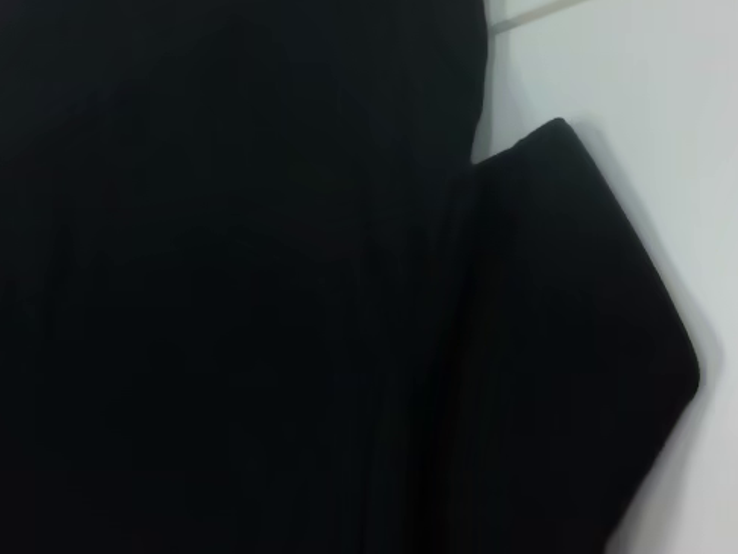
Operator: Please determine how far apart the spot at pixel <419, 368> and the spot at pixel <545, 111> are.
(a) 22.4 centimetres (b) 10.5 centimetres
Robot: (b) 10.5 centimetres
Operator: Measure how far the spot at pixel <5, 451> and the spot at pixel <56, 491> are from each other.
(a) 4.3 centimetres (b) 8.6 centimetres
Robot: (a) 4.3 centimetres
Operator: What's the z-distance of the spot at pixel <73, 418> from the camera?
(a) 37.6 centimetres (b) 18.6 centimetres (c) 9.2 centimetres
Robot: (a) 37.6 centimetres
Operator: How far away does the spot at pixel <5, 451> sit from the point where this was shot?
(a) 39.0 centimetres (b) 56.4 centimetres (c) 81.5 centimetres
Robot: (a) 39.0 centimetres
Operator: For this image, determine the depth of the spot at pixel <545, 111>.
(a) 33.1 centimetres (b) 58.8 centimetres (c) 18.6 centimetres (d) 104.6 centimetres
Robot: (a) 33.1 centimetres
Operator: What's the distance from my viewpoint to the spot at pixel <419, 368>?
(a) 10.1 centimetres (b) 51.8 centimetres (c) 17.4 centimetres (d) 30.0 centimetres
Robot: (d) 30.0 centimetres
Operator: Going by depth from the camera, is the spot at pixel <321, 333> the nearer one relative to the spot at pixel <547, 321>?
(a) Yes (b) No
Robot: (b) No
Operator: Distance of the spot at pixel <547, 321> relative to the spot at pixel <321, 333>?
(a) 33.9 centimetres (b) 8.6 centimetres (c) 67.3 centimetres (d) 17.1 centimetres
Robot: (b) 8.6 centimetres
